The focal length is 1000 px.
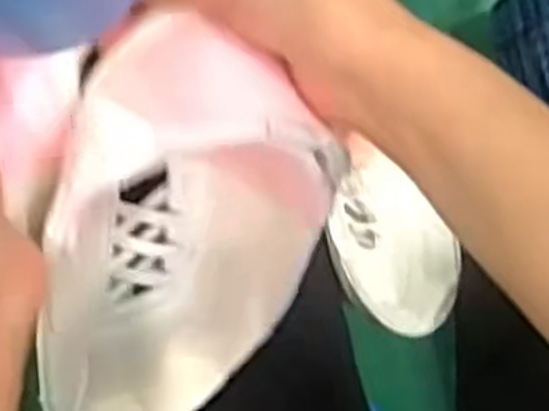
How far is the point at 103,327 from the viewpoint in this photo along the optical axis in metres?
0.464

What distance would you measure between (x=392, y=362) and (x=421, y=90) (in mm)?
756

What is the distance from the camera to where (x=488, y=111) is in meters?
0.359

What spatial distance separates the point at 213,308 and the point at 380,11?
0.632 feet

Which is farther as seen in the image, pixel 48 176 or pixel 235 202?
pixel 235 202

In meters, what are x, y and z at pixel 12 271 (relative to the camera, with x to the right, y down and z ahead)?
(-0.089, 0.023, 0.343)

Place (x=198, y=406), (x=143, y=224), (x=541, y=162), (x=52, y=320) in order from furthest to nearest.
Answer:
1. (x=198, y=406)
2. (x=143, y=224)
3. (x=52, y=320)
4. (x=541, y=162)

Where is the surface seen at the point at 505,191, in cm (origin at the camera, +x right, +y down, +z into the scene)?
(8.3, -0.5, 35.6)

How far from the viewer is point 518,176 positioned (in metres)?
0.355

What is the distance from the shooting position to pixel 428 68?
0.360 metres

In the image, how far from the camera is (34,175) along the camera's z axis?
14.72 inches

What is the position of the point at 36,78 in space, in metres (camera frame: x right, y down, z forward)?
(-0.087, -0.047, 0.374)

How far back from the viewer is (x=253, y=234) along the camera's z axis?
478 millimetres

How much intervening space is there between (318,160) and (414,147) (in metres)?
0.055

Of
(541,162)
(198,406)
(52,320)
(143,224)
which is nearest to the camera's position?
(541,162)

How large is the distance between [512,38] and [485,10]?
0.088 metres

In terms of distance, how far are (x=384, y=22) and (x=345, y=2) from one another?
1.6 cm

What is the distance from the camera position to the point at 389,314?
0.631 metres

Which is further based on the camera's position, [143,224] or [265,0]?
[143,224]

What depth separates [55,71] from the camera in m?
0.380

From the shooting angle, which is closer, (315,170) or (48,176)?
(48,176)

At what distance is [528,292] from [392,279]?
0.302 meters

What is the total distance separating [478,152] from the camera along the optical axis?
1.174ft
